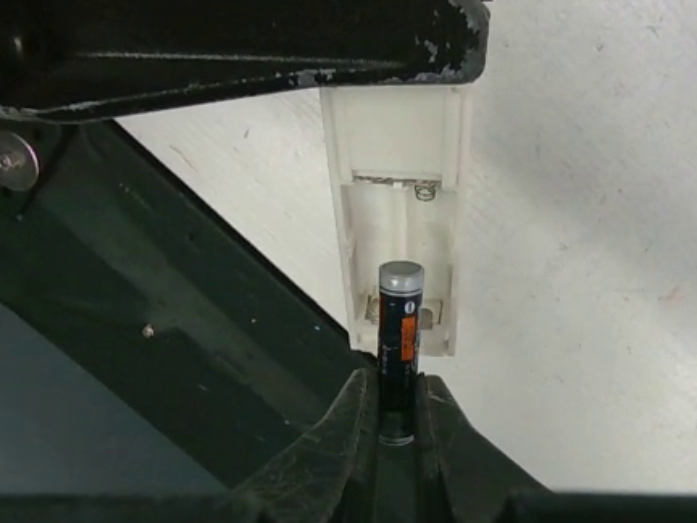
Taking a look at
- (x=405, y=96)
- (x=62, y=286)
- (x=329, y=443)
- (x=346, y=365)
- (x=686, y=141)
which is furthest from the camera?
(x=62, y=286)

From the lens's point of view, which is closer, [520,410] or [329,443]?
[329,443]

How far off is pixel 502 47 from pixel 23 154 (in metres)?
0.234

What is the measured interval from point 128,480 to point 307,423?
139 millimetres

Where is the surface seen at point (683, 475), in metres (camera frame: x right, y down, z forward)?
(0.169, 0.108, 0.299)

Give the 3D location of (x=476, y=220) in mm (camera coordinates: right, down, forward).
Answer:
(58, -18, 284)

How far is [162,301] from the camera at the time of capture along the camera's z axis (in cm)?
34.8

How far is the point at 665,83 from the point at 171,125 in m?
0.217

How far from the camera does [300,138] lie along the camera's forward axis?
0.965 feet

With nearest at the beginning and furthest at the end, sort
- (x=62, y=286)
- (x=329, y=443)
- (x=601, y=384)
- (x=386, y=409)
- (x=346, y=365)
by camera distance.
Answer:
(x=329, y=443) < (x=386, y=409) < (x=601, y=384) < (x=346, y=365) < (x=62, y=286)

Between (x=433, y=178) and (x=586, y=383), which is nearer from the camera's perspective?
(x=433, y=178)

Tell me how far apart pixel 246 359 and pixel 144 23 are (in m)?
0.259

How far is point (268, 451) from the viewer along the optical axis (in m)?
0.366

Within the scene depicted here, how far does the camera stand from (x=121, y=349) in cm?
36.7

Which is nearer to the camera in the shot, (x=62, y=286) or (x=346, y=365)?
(x=346, y=365)

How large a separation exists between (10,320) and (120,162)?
13.1cm

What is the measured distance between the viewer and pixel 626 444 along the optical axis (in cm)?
30.2

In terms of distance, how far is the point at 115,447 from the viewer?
40.0cm

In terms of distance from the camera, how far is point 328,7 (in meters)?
0.100

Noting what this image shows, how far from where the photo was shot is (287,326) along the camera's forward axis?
1.091ft

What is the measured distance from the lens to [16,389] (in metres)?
0.404

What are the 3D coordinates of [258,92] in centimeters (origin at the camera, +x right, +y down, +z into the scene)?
(-1.5, -2.8, 10.9)

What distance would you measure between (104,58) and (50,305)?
29.5 cm
